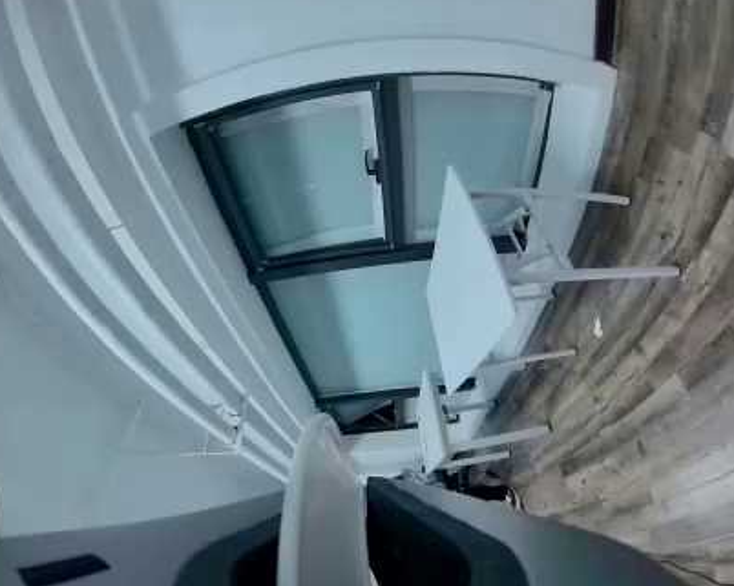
Q: Tell me the distance from the viewpoint to the spot at (x=387, y=397). Use m.
A: About 2.60m.
Q: From where this photo was taken, how far away is the spot at (x=325, y=216)? Use m.
A: I'd say 1.47m.
Q: Which sits closer to the camera, the spot at (x=168, y=455) or the spot at (x=181, y=376), in this frame?
A: The spot at (x=181, y=376) is closest.
Q: Could you estimate how far the spot at (x=442, y=318) is from the camera? Use m.
A: The spot at (x=442, y=318) sits about 1.23m away.
Q: Could you estimate how far the spot at (x=446, y=280) is from the camera? Use m.
A: Approximately 1.13m.
